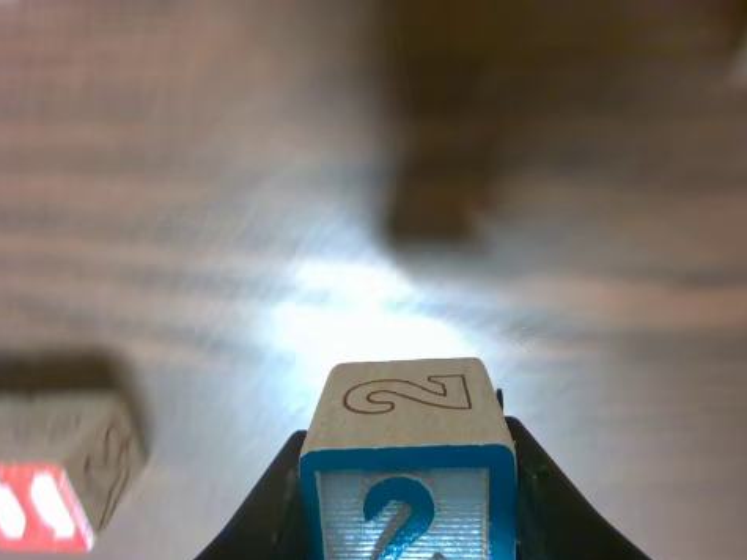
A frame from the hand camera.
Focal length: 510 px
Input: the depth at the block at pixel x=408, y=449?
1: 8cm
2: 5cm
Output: 1
